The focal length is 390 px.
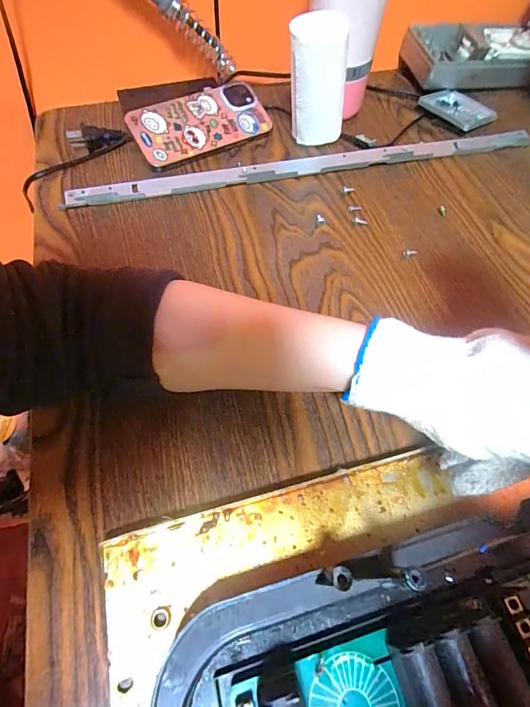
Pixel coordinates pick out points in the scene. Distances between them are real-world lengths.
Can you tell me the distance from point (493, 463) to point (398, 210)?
254mm

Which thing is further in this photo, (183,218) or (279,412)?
(183,218)

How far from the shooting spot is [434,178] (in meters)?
0.386

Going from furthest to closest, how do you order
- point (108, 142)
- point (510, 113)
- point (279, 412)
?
1. point (510, 113)
2. point (108, 142)
3. point (279, 412)

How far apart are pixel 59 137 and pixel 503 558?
533 millimetres

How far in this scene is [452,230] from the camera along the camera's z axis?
0.355m

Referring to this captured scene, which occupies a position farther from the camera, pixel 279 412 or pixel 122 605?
pixel 279 412

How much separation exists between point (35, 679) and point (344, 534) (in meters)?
0.173

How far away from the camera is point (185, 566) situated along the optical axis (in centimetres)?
22.8

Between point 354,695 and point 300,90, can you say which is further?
point 300,90

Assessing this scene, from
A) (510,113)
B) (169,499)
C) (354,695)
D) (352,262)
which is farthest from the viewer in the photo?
(510,113)

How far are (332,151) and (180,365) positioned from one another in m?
0.298

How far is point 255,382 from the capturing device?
0.241 meters

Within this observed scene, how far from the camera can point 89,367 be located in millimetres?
242

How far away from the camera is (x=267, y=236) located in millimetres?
352

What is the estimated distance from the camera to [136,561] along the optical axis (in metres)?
0.228

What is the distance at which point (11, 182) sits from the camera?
1.784 ft

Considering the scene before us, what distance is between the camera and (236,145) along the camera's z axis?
404 mm

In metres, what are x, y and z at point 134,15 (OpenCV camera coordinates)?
(-0.142, -0.369, 0.404)

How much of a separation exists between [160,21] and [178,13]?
0.040 m

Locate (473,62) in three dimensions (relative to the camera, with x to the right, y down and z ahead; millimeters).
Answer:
(239, -336, 430)

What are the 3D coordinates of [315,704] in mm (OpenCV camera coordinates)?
(23, 162, 194)

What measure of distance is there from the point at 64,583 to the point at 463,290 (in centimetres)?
34.6
